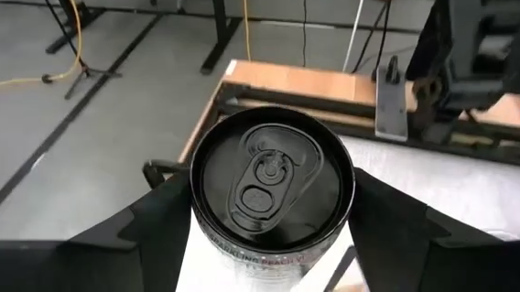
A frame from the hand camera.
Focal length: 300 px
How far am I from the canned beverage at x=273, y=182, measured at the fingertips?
1.1 cm
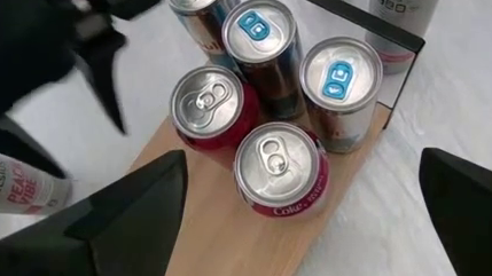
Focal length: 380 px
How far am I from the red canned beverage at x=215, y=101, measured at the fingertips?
15.9 cm
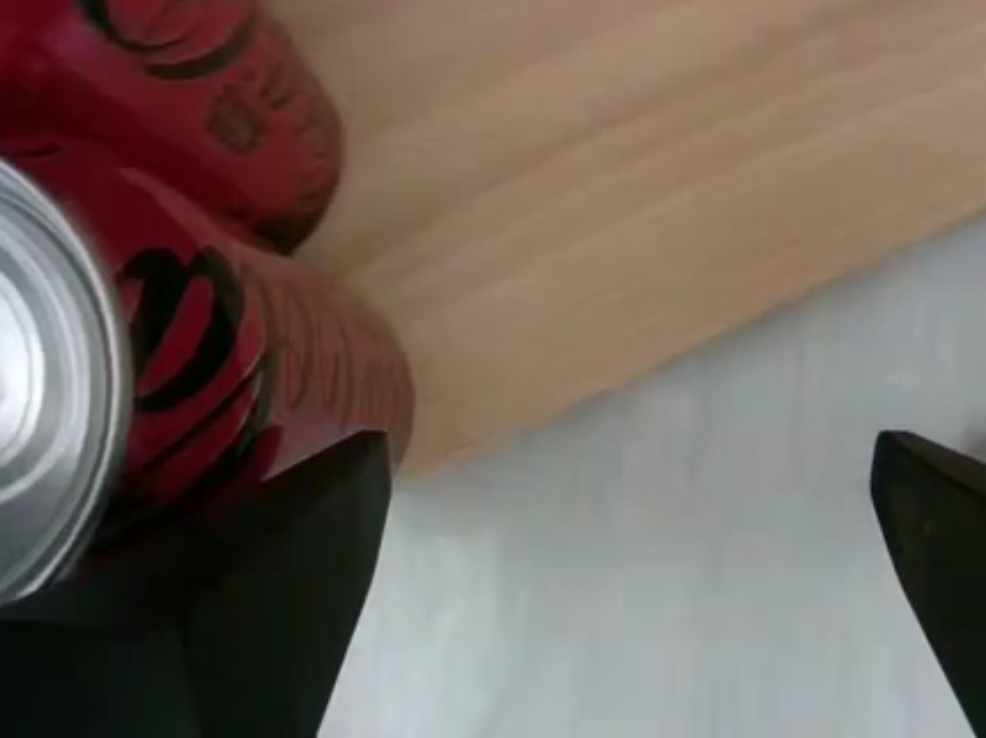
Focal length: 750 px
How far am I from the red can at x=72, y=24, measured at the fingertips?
8.8 cm
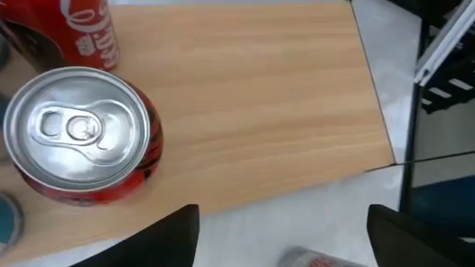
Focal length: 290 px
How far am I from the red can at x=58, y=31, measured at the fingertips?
15.6 cm
